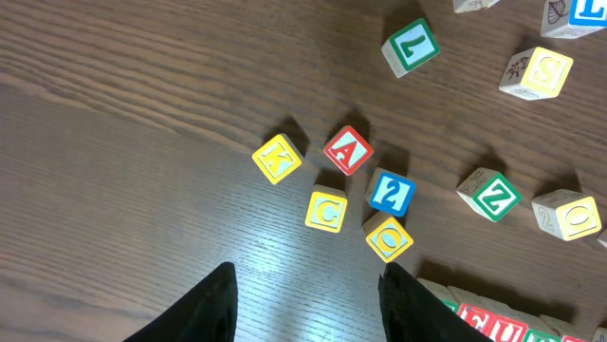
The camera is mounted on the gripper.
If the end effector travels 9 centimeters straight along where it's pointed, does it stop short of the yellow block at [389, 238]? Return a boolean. True
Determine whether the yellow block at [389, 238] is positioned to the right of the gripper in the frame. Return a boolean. True
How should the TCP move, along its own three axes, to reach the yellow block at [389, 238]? Right 6.9 centimeters, down 8.9 centimeters, forward 13.2 centimeters.
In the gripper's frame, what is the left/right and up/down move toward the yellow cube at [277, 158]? Left 2.2 centimeters, down 2.7 centimeters.
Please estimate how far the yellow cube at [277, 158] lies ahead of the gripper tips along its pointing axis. 15.6 centimeters.
